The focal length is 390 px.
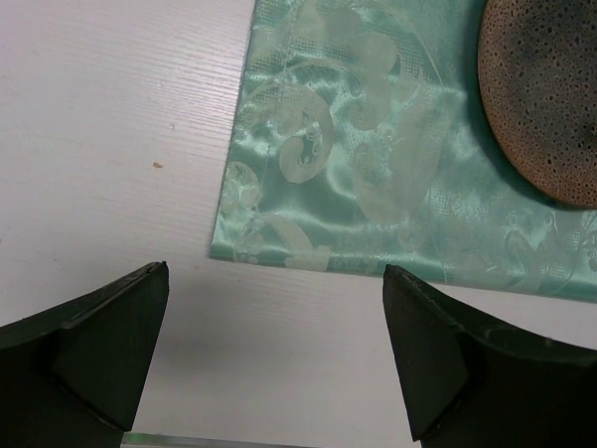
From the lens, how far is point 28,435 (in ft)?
0.23

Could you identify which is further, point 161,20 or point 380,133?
point 380,133

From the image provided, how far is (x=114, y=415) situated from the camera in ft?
0.34

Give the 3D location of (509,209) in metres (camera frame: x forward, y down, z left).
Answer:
(0.336, -0.013, -0.180)

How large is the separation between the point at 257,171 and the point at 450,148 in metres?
0.16

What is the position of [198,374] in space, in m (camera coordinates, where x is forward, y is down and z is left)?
(0.301, 0.118, 0.079)

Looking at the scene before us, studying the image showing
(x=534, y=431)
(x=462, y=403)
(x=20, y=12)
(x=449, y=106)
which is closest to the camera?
(x=534, y=431)

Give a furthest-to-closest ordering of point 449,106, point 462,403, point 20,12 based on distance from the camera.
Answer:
1. point 449,106
2. point 20,12
3. point 462,403

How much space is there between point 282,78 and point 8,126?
18.9cm

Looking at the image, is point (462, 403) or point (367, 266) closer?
point (462, 403)

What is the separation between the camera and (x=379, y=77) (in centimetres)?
29.9

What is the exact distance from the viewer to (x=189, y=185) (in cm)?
28.2

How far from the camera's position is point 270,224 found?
11.55 inches

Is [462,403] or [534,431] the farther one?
[462,403]

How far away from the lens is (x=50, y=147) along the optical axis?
0.26m

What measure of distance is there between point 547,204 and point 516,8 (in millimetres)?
162

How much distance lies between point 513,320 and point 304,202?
224mm

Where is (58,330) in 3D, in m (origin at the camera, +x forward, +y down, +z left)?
(0.081, 0.023, 0.052)

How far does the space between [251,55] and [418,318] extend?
0.23 metres

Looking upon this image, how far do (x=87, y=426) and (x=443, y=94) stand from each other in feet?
1.03

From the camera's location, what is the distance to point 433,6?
11.88 inches

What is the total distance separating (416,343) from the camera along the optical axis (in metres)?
0.11

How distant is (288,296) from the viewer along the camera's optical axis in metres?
0.31
